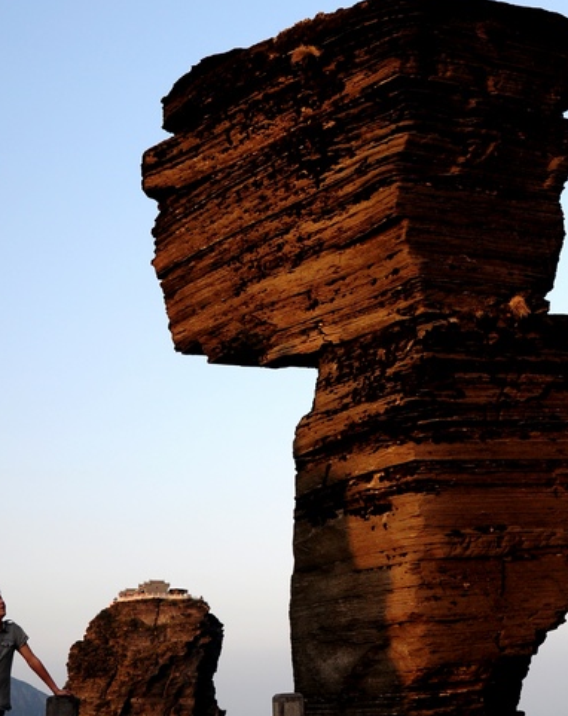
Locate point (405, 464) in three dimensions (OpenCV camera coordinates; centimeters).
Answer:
(126, 110, 1218)

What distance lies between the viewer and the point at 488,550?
12249 millimetres

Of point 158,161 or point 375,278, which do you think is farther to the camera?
point 158,161

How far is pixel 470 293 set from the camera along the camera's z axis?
13013mm

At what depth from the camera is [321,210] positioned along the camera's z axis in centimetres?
1365

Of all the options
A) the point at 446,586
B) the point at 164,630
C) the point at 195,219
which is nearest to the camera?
the point at 446,586

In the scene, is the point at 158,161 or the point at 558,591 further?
the point at 158,161

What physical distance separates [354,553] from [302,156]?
15.3ft

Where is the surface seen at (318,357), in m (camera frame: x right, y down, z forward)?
(0.41, -0.01, 13.81)

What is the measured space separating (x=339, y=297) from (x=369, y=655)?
157 inches

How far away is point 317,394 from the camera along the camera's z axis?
1365 centimetres

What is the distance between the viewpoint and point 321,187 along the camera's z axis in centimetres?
1362

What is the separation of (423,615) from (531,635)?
1398mm

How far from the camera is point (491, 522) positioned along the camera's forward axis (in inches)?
484

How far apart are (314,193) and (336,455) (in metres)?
3.06

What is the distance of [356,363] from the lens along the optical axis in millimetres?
13125

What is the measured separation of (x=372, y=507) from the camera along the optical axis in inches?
492

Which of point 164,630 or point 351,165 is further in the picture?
point 164,630

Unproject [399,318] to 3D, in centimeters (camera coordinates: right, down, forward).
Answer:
(124, -43, 1268)

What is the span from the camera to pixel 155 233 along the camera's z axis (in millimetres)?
16061

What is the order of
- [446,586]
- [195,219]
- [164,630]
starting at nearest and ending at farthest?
[446,586] → [195,219] → [164,630]

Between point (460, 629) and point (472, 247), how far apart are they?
4.19 metres

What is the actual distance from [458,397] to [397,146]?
282 centimetres
